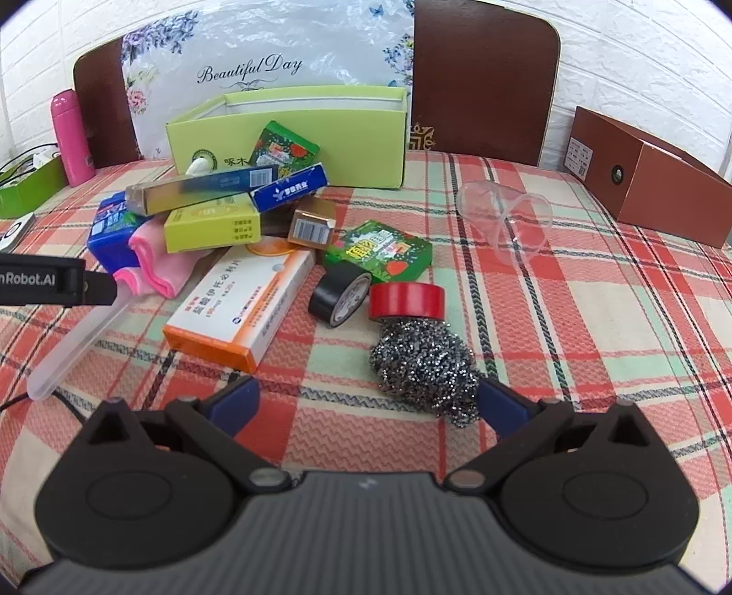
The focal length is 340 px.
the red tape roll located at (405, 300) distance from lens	19 centimeters
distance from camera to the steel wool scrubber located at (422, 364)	16 centimeters
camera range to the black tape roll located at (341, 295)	21 centimeters
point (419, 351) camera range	17 centimeters
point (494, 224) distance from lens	25 centimeters
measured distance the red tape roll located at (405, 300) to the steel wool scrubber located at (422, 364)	4 centimeters
